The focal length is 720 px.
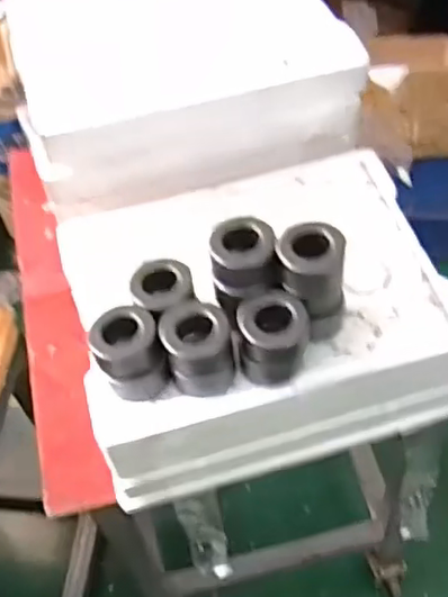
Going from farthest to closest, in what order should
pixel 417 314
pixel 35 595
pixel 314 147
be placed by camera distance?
1. pixel 35 595
2. pixel 314 147
3. pixel 417 314

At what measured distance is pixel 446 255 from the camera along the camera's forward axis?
1.624 m

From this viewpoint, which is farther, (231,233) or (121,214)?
(121,214)

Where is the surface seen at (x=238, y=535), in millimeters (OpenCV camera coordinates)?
(29, 489, 1455)

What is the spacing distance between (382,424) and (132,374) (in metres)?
0.275

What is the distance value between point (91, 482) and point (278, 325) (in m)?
0.306

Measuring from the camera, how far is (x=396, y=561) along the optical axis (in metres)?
1.262

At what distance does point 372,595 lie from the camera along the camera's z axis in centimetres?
131.8

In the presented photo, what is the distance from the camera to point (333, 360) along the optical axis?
2.239ft

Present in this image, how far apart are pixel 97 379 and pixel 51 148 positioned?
0.272 meters

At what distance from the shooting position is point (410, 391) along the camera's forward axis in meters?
0.723

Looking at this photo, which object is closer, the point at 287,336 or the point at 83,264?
the point at 287,336

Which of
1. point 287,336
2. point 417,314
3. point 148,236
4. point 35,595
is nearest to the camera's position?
point 287,336

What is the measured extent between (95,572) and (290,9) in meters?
1.053

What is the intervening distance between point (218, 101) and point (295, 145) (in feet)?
0.369

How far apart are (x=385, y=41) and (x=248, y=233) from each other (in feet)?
4.085

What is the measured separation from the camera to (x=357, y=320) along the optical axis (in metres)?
0.708

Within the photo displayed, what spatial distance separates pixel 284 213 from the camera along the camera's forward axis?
0.783m

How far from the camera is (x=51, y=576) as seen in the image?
139.8 centimetres

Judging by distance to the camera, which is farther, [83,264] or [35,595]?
[35,595]

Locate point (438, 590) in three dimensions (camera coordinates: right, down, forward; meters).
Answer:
(0.407, 0.556, 1.333)

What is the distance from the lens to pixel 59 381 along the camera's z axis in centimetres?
88.0

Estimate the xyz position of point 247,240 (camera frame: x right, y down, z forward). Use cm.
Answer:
(2.1, -5.2, 64.3)
